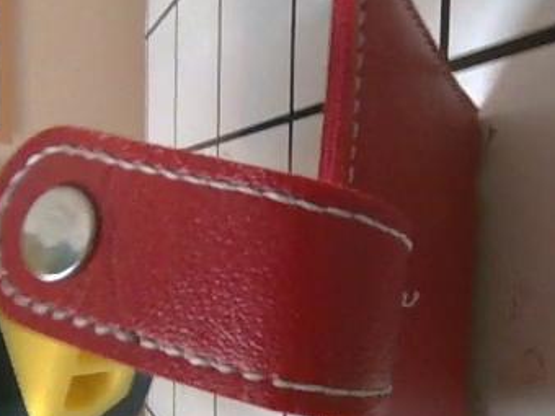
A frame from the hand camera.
What's the camera depth reading for point column 87, row 38 (cm)? -> 59.1
How far is point column 110, row 165 from me, looking through this camera (cm)? -> 6.4
Point column 152, row 201 and point column 492, row 98: which of them is farther from the lens? -> point column 492, row 98
Give the depth of point column 155, row 304 relative to the camera. Give it in cm. -> 6.1
Say how far point column 110, row 165 is from point column 20, row 273. Give it in cm. -> 1.4
